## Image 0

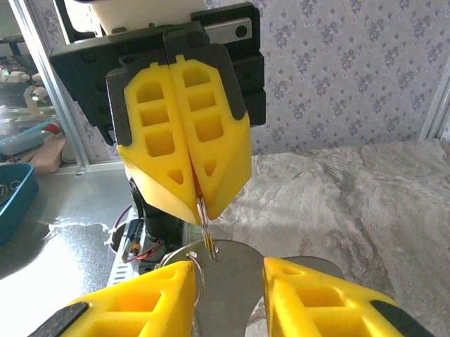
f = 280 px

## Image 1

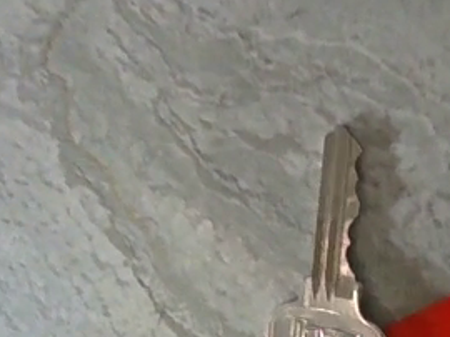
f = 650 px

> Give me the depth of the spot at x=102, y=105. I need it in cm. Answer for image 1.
14.0 centimeters.
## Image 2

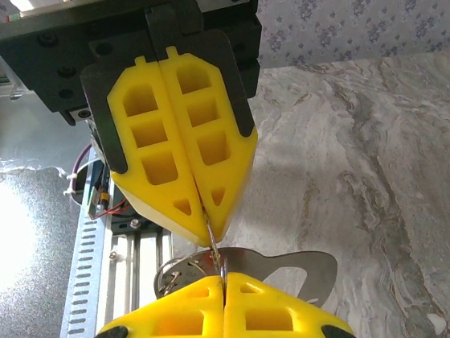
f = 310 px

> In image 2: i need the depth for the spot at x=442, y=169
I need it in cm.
48.9 centimeters.
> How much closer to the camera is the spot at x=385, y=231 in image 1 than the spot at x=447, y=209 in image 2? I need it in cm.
32.9 centimeters.
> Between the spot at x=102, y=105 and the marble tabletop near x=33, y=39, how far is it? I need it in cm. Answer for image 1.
2.2 centimeters.
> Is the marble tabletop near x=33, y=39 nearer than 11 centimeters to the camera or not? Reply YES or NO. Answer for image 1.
NO.
